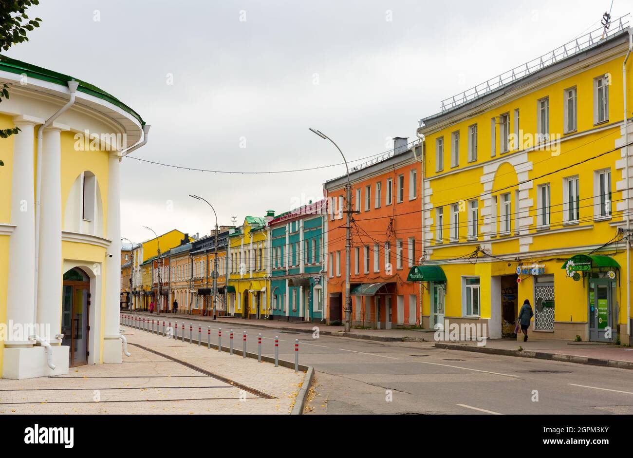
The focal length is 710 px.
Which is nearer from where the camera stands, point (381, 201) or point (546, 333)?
point (546, 333)

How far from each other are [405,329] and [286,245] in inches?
836

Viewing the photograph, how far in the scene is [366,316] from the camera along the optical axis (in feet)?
146

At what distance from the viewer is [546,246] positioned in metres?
28.2

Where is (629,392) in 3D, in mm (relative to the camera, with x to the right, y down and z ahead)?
(5915, 3098, 13469)

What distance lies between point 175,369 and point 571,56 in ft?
60.8

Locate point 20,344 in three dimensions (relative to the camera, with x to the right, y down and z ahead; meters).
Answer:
(-6.41, 2.49, 15.43)

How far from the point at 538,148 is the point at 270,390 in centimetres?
1912

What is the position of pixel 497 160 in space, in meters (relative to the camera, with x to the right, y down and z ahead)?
(8.00, -3.02, 31.44)

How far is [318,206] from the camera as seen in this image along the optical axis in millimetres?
52469

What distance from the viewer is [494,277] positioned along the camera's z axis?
3180 cm

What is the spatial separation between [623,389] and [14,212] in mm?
13220

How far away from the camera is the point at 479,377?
16312mm

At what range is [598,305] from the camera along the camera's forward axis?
25375 mm

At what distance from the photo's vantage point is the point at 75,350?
18203mm

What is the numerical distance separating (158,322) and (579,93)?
22.8 meters

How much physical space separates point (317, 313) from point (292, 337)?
16473 mm

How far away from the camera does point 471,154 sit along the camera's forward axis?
3381cm

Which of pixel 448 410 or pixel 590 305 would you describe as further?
pixel 590 305

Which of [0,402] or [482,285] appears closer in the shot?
[0,402]

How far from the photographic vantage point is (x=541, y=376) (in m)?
16.6
